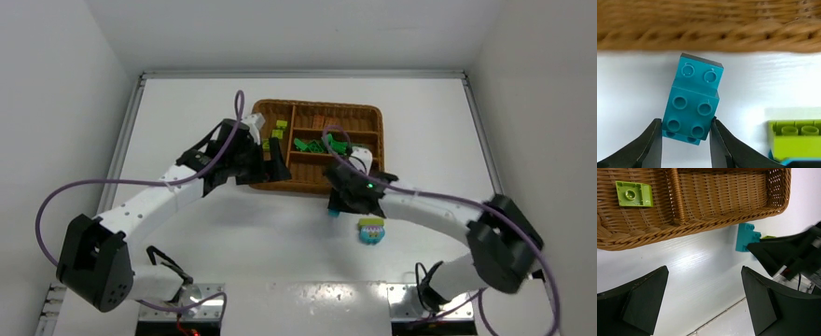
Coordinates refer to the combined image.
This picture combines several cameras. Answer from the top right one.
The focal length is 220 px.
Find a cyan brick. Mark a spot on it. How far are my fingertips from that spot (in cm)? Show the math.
Where the fingertips would meet: pixel (686, 124), depth ≈ 14.9 cm
Cyan brick: pixel (691, 106), depth ≈ 13.8 cm
Ahead = object depth − fingertip depth = 13.8 − 14.9 = -1.1 cm
Right of the fingertips ≈ 0.3 cm
Down from the fingertips ≈ -1.3 cm
Total distance = √(ahead² + right² + down²) = √((-1.1)² + 0.3² + (-1.3)²) = 1.7 cm
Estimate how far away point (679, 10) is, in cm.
18.2
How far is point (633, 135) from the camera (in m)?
0.232
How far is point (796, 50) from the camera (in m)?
0.125
